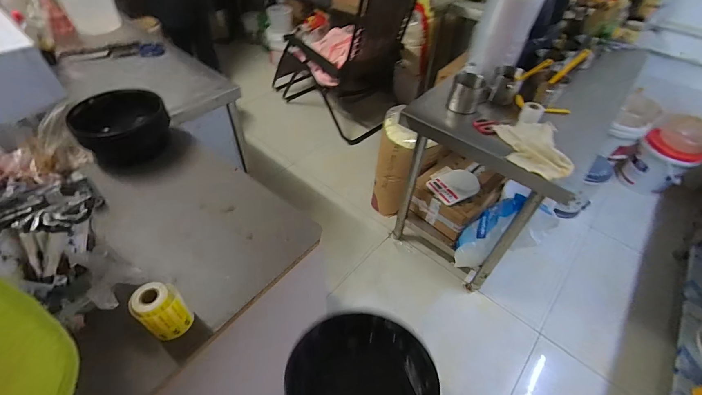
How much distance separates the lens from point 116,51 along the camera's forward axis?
1.35m

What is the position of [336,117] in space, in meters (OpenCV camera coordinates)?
(-0.101, -0.543, 2.212)

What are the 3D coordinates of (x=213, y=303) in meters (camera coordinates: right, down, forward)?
(-0.267, 0.207, 0.637)

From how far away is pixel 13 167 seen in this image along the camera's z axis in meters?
0.56

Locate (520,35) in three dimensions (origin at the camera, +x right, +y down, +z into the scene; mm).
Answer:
(607, -581, 1171)

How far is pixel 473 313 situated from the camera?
1.55 m

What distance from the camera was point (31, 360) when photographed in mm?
198

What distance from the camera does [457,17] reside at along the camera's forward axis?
234.9cm

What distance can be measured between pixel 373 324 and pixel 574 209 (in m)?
1.75

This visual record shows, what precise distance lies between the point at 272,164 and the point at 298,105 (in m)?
1.09

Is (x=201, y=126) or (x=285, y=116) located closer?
(x=201, y=126)

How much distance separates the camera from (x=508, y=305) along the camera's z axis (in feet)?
4.87

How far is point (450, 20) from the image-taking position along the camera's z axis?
2.40 metres

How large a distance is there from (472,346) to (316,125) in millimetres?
1682

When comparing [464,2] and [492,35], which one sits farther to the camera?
[464,2]

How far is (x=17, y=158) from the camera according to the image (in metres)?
0.58

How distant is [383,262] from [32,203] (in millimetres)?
1394

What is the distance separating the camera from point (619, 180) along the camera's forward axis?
83.78 inches

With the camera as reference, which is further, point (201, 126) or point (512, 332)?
point (512, 332)

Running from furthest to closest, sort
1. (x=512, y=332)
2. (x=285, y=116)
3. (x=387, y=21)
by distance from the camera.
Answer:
(x=285, y=116)
(x=387, y=21)
(x=512, y=332)

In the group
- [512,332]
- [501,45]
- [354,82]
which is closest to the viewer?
[501,45]

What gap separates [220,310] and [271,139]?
218.4 cm

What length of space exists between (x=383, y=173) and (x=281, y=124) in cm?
121.2
